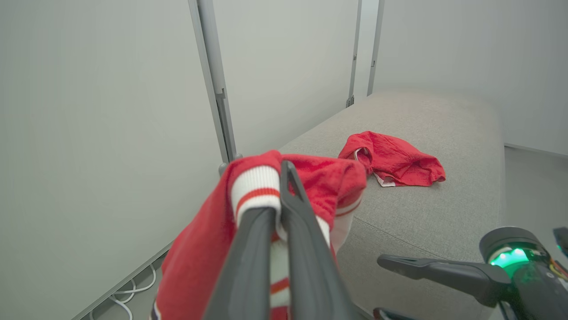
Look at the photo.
nearer item, the plain red garment at pixel [403, 167] vs the grey partition post at pixel [371, 78] = plain red garment
the plain red garment at pixel [403, 167] major axis length (m) = 0.20
the grey partition post at pixel [371, 78] to the plain red garment at pixel [403, 167] straight line (m) = 1.07
